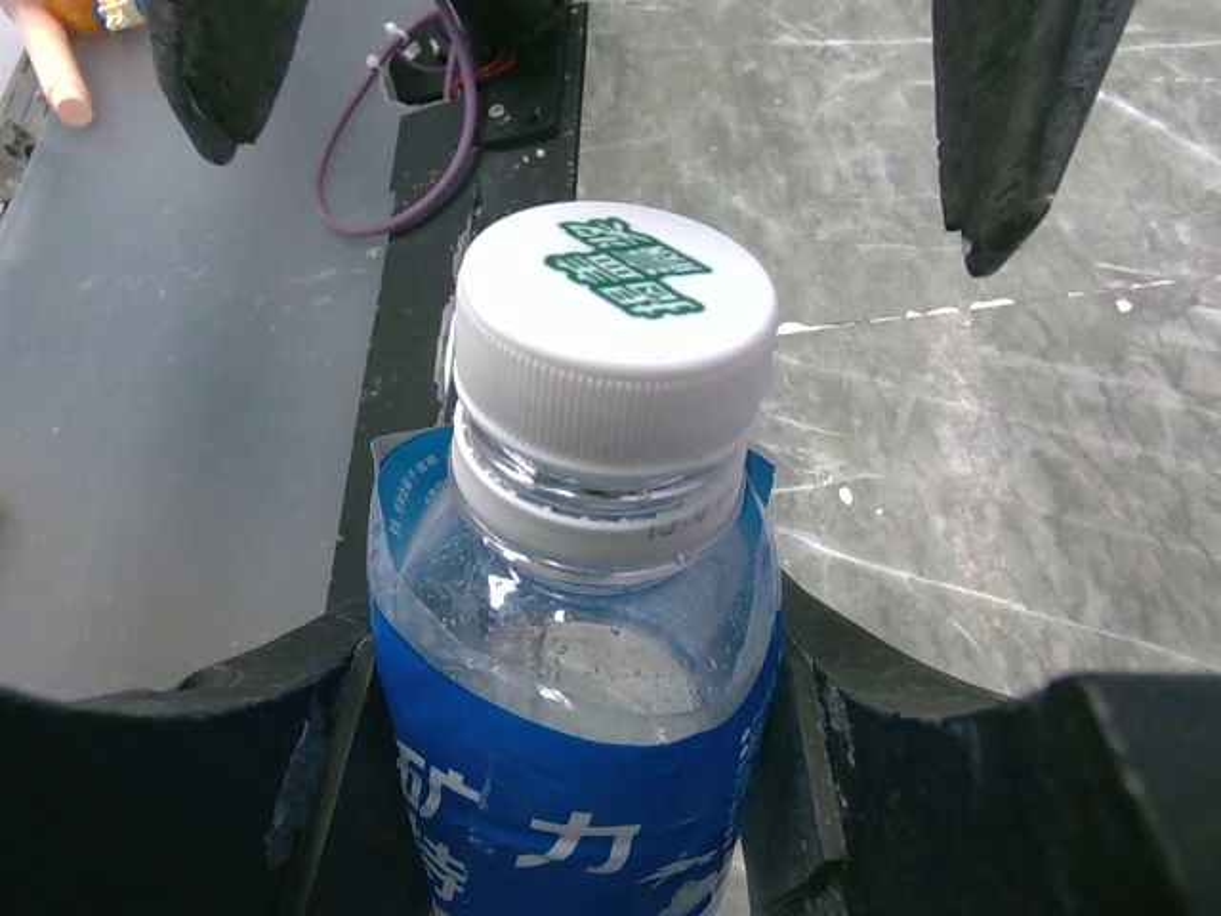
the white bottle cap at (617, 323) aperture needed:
0.027m
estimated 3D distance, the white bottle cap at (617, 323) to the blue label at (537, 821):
0.054m
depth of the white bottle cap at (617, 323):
0.060m
